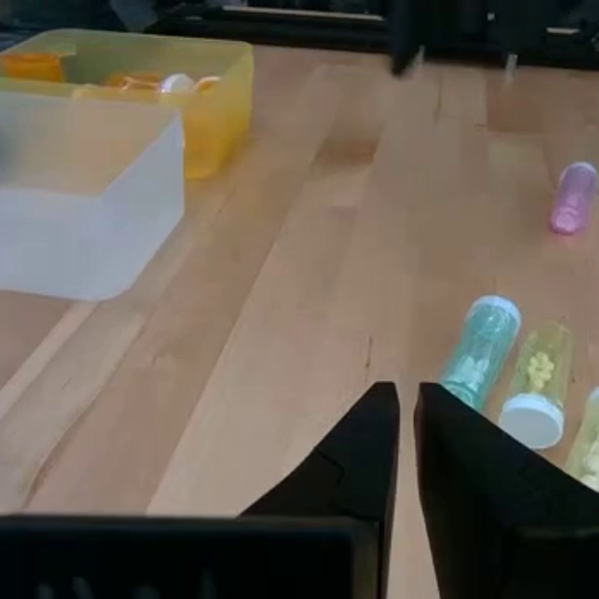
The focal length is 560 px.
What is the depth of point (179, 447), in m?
0.25
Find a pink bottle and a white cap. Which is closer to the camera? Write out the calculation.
Pink bottle: at (577, 194), depth ≈ 39.0 cm
White cap: at (531, 419), depth ≈ 24.1 cm
Comparison: 24.1 < 39.0
Closer: white cap
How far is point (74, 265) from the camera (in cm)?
30.3
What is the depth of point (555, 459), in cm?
24.8
